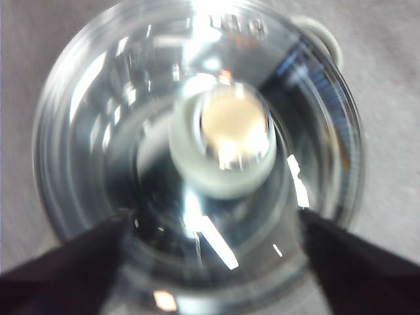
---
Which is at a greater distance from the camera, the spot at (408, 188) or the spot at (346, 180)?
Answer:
The spot at (408, 188)
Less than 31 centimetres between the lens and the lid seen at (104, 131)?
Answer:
Yes
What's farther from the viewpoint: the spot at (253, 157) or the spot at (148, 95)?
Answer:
The spot at (148, 95)
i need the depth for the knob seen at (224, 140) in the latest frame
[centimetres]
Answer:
16.4 centimetres
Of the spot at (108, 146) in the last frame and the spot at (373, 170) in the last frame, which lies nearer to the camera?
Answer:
The spot at (108, 146) in the last frame
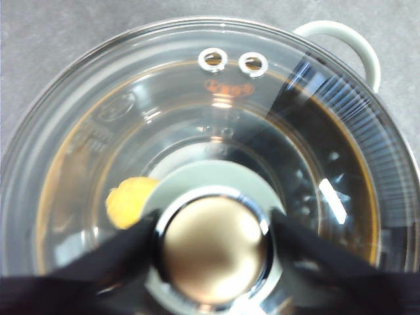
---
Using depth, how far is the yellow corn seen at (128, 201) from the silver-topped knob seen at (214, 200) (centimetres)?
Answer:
11.6 centimetres
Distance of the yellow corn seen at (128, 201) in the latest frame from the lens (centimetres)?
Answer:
20.6 centimetres
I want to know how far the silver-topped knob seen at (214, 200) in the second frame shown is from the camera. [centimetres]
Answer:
10.7 centimetres
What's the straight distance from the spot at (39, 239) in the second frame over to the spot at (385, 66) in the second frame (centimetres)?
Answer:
35.7 centimetres
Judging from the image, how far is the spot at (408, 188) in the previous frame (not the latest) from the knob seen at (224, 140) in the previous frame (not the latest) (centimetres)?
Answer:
34.7 centimetres
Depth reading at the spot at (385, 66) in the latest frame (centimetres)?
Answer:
32.5 centimetres
